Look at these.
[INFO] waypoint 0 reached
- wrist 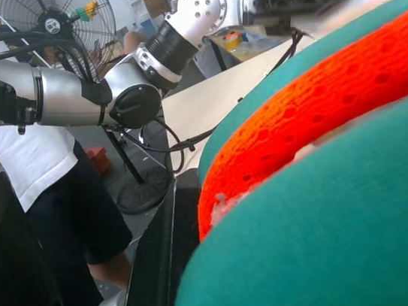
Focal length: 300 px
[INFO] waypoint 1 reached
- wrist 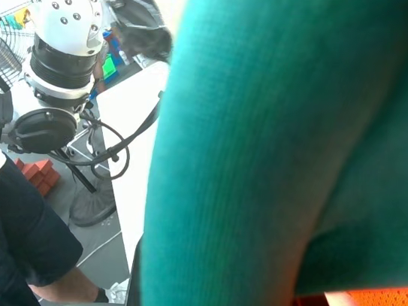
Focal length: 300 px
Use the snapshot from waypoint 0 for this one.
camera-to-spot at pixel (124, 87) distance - 13.7 inches
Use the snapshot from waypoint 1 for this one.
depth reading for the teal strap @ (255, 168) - 2.4 inches
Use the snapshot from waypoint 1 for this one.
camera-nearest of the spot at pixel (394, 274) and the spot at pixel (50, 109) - The spot at pixel (394, 274)
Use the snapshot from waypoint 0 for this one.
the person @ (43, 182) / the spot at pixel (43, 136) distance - 3.6 inches
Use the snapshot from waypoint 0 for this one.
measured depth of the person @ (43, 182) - 22.9 inches
